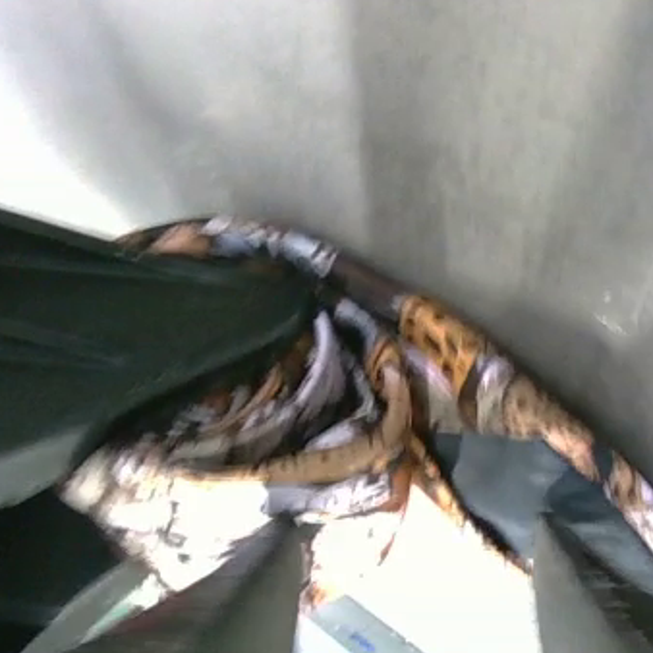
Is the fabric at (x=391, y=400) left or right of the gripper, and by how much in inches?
The side offset from the fingertips to the fabric at (x=391, y=400) works out to 0.2 inches left.
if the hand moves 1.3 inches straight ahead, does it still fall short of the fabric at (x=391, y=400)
No
